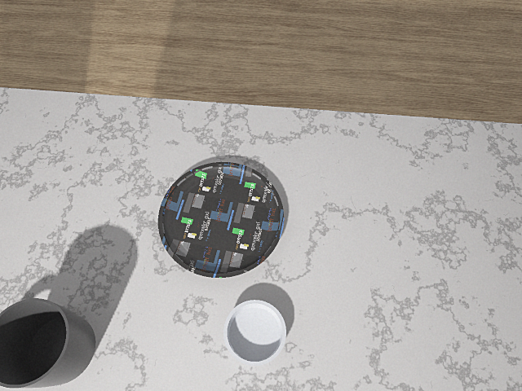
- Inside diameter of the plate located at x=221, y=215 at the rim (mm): 137 mm
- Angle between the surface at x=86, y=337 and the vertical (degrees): 2 deg
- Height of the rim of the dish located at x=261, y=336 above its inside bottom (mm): 14 mm
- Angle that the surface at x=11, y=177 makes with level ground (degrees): 0 deg
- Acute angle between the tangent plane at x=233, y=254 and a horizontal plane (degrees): 0 deg
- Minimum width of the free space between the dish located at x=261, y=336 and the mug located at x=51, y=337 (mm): 131 mm
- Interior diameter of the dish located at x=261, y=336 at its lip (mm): 56 mm
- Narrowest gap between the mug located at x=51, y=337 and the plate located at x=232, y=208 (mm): 105 mm
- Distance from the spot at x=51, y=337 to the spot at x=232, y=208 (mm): 233 mm
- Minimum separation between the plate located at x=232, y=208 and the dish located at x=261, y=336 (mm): 31 mm
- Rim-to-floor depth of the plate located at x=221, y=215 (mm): 8 mm
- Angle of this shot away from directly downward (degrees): 26 deg
